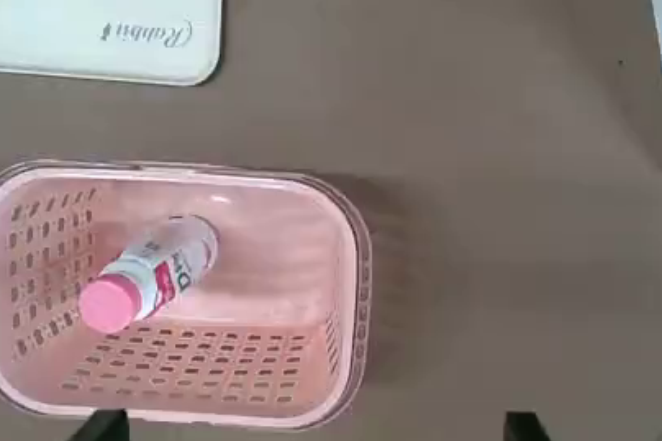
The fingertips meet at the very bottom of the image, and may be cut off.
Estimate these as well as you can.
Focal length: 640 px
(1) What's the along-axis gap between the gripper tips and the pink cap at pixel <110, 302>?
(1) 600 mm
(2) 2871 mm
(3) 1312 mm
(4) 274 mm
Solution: 4
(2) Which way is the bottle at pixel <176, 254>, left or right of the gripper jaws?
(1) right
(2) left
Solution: 2
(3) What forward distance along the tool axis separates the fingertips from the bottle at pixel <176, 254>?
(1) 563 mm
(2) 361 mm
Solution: 2
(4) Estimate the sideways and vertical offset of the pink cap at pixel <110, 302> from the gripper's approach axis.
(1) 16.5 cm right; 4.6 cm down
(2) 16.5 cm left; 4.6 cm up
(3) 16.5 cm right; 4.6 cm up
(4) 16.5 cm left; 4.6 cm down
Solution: 4
